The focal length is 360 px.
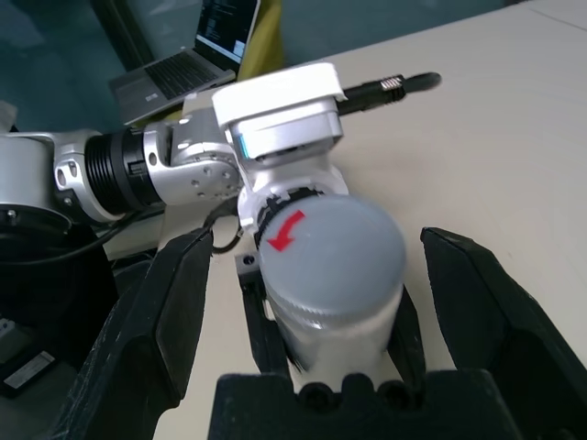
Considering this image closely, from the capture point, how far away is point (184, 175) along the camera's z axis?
0.27 meters

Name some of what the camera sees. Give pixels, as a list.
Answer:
- laptop [197,55]
- cap [335,252]

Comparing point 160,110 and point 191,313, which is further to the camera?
point 160,110

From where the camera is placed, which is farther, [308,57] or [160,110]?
[308,57]

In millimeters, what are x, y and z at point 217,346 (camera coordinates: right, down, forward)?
(-56, 102, 287)

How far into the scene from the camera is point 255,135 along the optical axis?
17.2cm

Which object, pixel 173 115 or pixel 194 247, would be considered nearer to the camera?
pixel 194 247

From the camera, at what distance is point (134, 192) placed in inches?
10.81

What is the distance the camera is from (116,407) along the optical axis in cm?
6.7

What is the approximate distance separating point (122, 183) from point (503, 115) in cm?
42.2

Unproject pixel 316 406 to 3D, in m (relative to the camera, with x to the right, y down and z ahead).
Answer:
(0.005, 0.033, 0.062)

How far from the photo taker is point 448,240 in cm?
10.7

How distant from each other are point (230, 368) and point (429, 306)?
0.16 metres

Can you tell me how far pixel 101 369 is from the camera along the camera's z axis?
0.228 feet

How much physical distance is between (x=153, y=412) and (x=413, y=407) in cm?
5.7

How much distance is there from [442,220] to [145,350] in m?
0.30

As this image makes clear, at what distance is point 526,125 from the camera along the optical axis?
1.311ft

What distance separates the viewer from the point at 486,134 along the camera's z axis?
40.4cm
